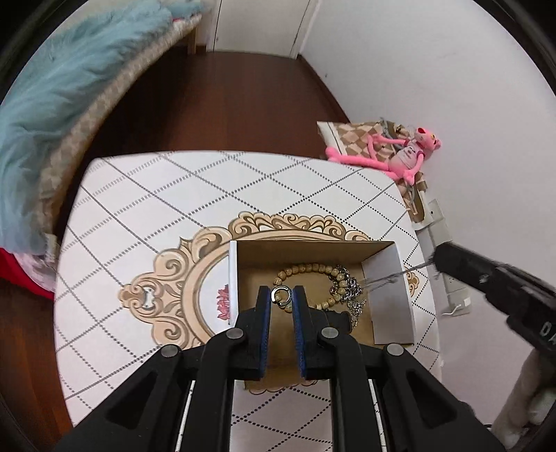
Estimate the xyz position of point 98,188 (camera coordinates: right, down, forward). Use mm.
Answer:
(-263, -69, 224)

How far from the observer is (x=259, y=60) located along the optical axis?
1480 mm

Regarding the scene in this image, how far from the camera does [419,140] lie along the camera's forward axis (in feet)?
1.974

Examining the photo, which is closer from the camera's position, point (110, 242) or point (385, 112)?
point (110, 242)

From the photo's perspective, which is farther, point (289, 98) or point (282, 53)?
point (282, 53)

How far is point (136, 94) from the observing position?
935mm

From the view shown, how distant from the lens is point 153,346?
174 millimetres

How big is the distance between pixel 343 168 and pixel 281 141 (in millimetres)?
749

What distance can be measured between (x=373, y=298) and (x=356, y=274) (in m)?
0.040

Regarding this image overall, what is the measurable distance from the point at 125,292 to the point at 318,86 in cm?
183.0

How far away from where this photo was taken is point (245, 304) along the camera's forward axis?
0.714 ft

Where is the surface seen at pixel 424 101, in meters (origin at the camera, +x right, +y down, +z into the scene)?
(0.591, -0.549, 0.581)

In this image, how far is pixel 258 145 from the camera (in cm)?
95.0

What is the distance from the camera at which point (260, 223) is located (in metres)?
0.265

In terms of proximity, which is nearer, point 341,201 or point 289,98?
point 341,201

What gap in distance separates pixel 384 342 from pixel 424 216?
64.9 cm

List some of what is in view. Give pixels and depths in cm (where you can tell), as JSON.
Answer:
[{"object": "open cardboard box", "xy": [389, 278], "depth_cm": 22.1}, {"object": "small silver ring", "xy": [282, 296]}, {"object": "wooden bead bracelet", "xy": [306, 269]}, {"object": "silver chain", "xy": [350, 287]}, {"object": "patterned table", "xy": [139, 223], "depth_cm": 22.4}, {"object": "pink plush toy", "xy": [400, 153], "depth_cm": 67.5}]

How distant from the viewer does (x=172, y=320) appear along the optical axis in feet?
0.631
